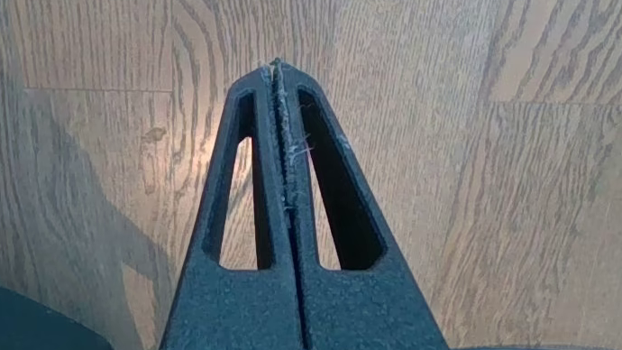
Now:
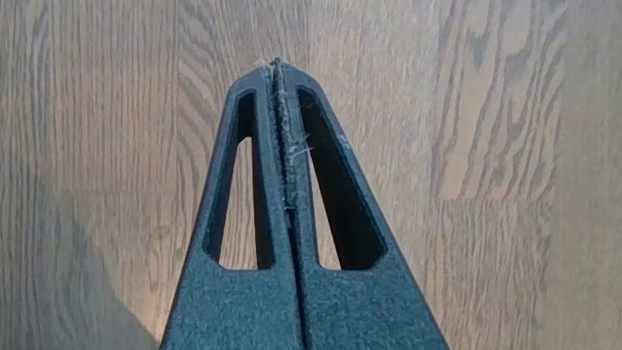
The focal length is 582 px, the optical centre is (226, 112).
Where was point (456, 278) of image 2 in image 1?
[495, 187]
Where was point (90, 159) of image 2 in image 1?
[66, 51]
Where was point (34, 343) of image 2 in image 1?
[23, 244]
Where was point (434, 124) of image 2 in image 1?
[498, 12]
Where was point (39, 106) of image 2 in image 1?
out of view
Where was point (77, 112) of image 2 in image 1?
out of view
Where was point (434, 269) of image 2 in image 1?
[472, 177]
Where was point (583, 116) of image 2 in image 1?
out of view
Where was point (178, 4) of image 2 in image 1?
out of view
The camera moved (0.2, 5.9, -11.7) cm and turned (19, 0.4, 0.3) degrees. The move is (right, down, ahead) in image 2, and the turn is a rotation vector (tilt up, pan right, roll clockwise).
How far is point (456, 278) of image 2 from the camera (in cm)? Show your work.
In image 1: (495, 187)
Lens distortion: small
With the camera's turn undone = (495, 187) rotated by (-19, -0.4, -0.3) degrees = (519, 398)
Parallax in y = 398 - 278 = 120 px
Pixels from centre = 398 - 112 = 286 px
Depth = (focal length · move down - pixels from centre · move ahead) / parallax = (582 · 5.9 - 286 · (-11.7)) / 120 = (3433.8 - (-3346.2)) / 120 = 6780 / 120 = 56.5 cm
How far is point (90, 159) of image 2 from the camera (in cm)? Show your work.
In image 1: (66, 51)
Lens distortion: small
With the camera's turn undone = (66, 51) rotated by (-19, -0.4, -0.3) degrees = (58, 248)
Parallax in y = 248 - 159 = 89 px
Pixels from centre = 248 - 112 = 136 px
Depth = (focal length · move down - pixels from centre · move ahead) / parallax = (582 · 5.9 - 136 · (-11.7)) / 89 = (3433.8 - (-1591.2)) / 89 = 5025 / 89 = 56.5 cm
